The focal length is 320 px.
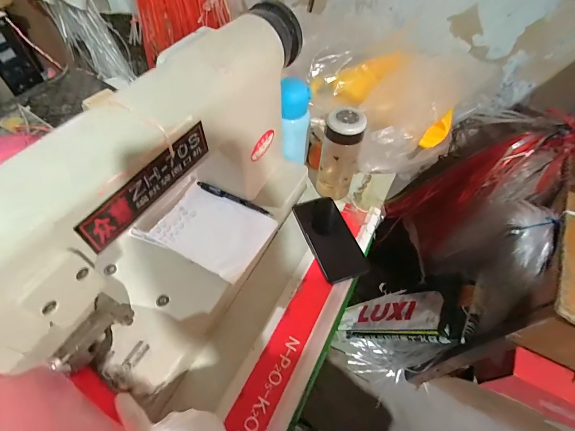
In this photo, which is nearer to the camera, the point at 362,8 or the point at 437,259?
the point at 362,8

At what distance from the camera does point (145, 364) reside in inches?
15.26

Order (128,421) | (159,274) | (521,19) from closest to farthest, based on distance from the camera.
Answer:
(128,421) → (159,274) → (521,19)

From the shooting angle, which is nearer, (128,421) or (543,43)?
(128,421)

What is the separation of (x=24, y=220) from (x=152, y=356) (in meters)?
0.240

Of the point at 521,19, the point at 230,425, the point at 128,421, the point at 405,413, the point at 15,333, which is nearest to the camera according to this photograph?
the point at 15,333

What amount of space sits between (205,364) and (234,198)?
0.838 ft

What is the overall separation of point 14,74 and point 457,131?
160.9 centimetres

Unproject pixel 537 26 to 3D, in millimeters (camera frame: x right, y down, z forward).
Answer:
(560, -424, 706)

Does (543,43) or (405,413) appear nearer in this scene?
(543,43)

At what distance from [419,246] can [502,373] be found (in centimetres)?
46.0

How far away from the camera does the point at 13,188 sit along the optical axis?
0.239 m

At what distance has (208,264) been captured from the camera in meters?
0.467

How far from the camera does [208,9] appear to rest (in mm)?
823

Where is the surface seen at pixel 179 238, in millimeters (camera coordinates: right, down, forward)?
(-168, 36, 492)

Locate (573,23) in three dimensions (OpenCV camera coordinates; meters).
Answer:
(0.575, -0.387, 0.635)

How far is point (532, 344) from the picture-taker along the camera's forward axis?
0.587 m

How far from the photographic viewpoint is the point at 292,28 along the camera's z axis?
0.469 m

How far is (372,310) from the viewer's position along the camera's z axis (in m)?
1.062

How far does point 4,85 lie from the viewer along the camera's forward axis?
49.90 inches

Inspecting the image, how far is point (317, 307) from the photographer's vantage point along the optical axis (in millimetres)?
488

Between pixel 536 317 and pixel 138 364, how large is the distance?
2.315 ft

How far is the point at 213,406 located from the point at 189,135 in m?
0.362
